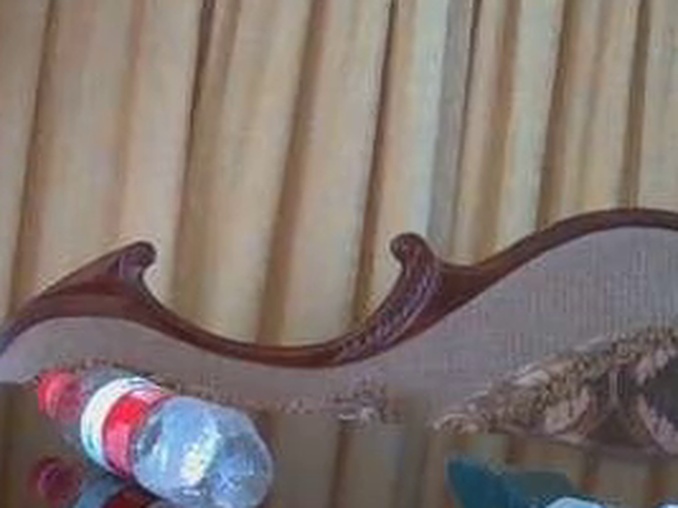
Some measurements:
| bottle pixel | 158,443 |
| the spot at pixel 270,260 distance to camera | 9 ft |
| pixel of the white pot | not found |
